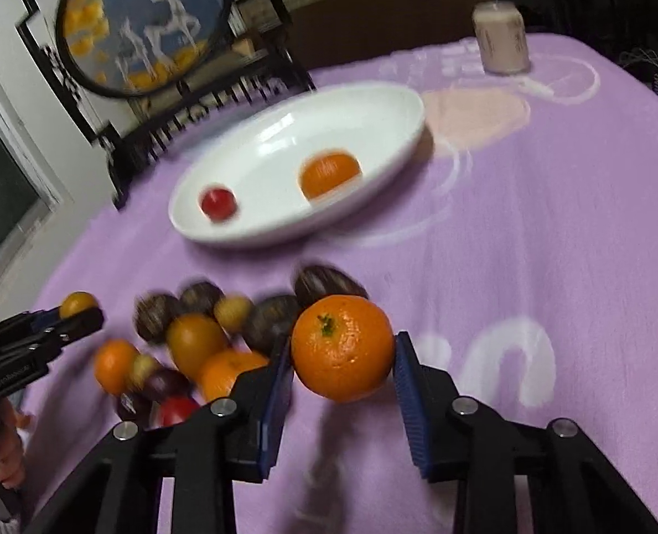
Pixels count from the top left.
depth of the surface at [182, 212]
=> 29.8 cm.
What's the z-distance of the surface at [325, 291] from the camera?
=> Roughly 16.4 cm.
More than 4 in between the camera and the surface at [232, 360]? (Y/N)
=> Y
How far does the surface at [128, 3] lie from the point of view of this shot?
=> The depth is 33.2 cm.
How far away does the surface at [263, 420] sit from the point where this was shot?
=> About 7.4 cm from the camera.
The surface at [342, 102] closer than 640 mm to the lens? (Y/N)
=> Y
